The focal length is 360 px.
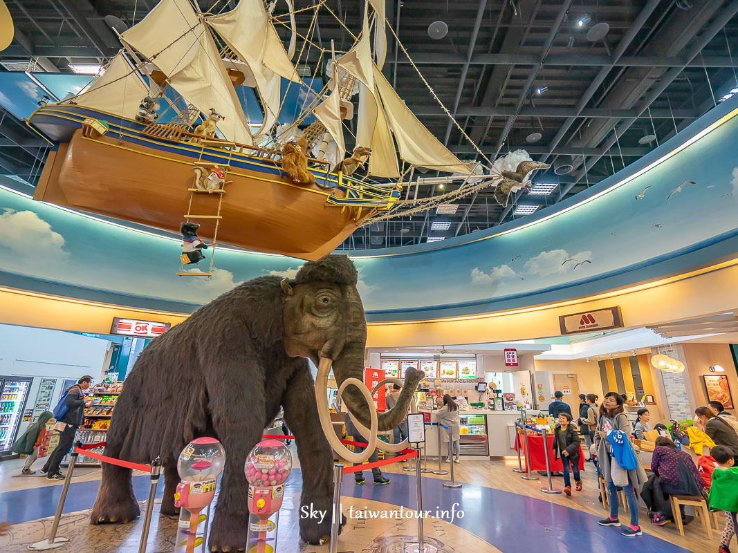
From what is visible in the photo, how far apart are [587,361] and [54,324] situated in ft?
57.4

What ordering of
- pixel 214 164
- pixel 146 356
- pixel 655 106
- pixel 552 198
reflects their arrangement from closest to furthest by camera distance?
pixel 214 164, pixel 146 356, pixel 655 106, pixel 552 198

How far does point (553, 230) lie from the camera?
8905mm

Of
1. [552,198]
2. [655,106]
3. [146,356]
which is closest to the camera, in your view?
[146,356]

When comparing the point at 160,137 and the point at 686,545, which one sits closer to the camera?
the point at 160,137

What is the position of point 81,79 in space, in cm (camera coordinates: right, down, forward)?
(-528, -365, 681)

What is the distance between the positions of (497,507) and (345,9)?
8.19 m

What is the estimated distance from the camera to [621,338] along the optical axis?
37.2 feet

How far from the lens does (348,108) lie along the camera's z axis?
5003 mm

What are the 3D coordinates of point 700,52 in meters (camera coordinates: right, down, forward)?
(6.09, -4.11, 6.31)

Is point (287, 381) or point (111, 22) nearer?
point (287, 381)

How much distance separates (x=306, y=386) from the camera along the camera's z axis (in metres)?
3.20

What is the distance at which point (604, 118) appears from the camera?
8106mm

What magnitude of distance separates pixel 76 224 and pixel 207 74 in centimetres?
749

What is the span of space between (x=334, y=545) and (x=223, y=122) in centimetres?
466

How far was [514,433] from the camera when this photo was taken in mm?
8714

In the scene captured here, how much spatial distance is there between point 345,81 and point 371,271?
733cm

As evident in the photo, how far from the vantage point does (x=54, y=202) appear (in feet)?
8.85

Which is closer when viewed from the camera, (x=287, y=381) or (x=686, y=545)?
(x=287, y=381)

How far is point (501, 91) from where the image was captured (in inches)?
287

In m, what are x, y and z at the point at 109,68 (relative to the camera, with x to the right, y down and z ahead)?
(-3.96, -3.19, 5.63)

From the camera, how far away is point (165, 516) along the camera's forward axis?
3.62 meters

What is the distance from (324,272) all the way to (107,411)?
726 centimetres
